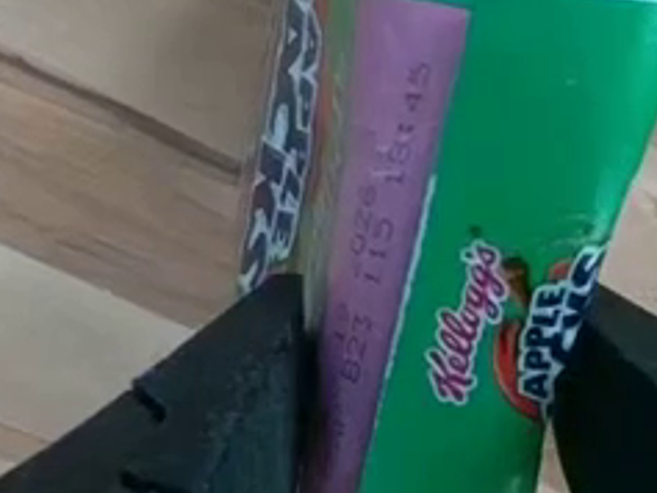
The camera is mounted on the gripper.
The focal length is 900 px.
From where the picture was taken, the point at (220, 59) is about 20.2 cm away.
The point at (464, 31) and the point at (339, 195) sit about 2.2 cm from each other.
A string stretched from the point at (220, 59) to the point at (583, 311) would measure 13.3 cm.
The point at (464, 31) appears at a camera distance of 8.1 cm.
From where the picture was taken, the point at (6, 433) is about 23.4 cm away.
